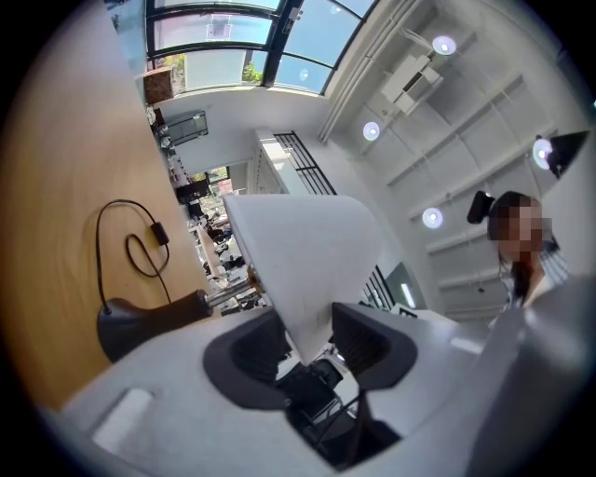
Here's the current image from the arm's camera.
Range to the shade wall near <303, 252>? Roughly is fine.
0.1 metres
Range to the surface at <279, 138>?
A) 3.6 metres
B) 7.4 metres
A)
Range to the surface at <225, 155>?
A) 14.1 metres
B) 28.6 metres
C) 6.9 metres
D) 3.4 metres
D)
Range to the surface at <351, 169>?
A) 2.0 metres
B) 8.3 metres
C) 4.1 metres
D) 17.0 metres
C)
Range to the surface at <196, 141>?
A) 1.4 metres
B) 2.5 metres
B)
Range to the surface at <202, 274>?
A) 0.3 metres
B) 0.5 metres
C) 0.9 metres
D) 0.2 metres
B)
